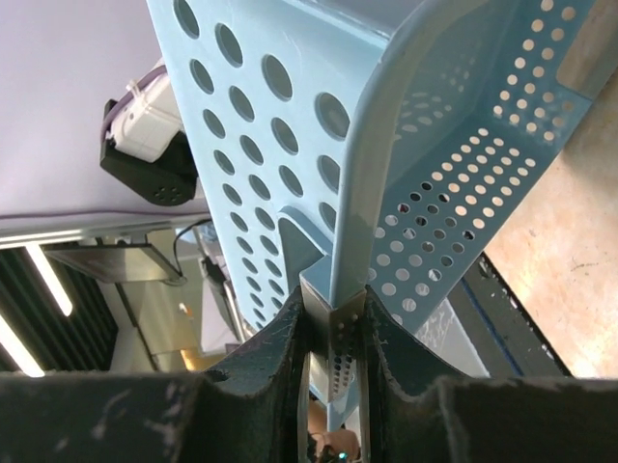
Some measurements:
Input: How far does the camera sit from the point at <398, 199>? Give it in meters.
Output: 0.301 m
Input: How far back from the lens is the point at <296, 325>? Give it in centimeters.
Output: 10.2 cm
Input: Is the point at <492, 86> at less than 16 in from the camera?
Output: Yes
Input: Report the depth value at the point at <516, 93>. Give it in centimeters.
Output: 31.3 cm
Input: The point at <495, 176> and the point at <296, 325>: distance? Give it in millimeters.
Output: 263 mm
